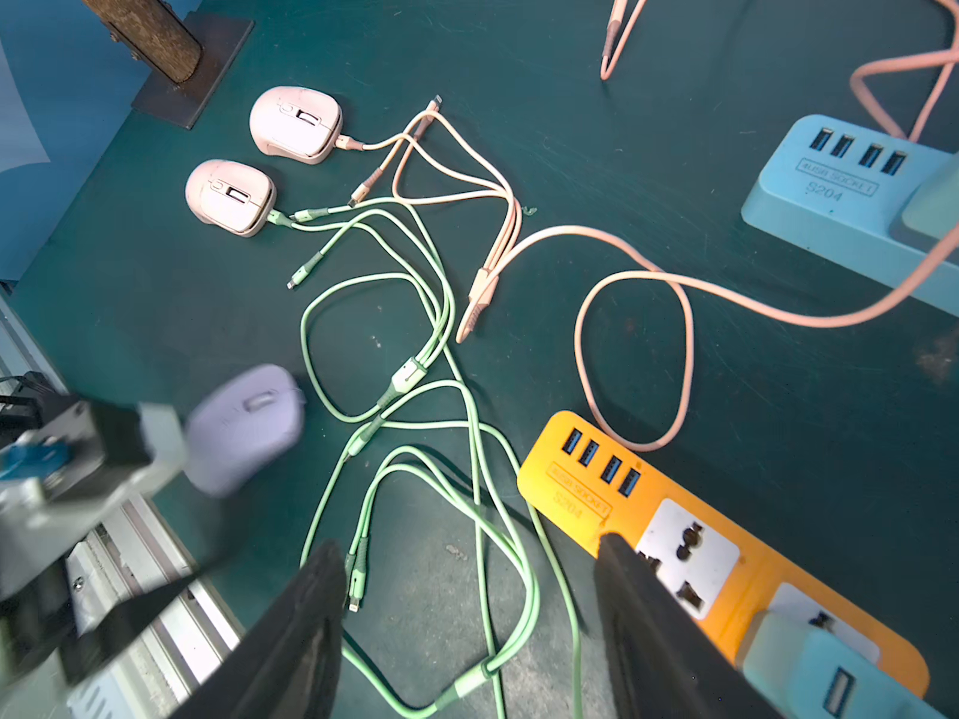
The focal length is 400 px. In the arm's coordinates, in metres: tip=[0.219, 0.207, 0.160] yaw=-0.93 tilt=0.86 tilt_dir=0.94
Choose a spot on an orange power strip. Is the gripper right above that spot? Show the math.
Orange power strip: at (581, 474)
Where the gripper would land: (549, 525)
Offset right in the image: about 0.022 m
Offset up in the image: about 0.025 m
Image right, in the arm's axes = (cos(yaw), sin(yaw)) = (cos(-0.93), sin(-0.93)) = (0.598, -0.802)
Image up, in the arm's axes = (-sin(yaw), cos(yaw)) = (0.802, 0.598)
Move = offset right * image right + offset up * image up = 0.022 * (0.598, -0.802) + 0.025 * (0.802, 0.598) = (0.033, -0.003) m
New position = tip + move = (0.219, 0.207) + (0.033, -0.003) = (0.252, 0.204) m
Length of the move = sqrt(0.033^2 + (-0.003)^2) = 0.033 m
Lined up (within 0.02 m)? 0.033 >= 0.02, so no
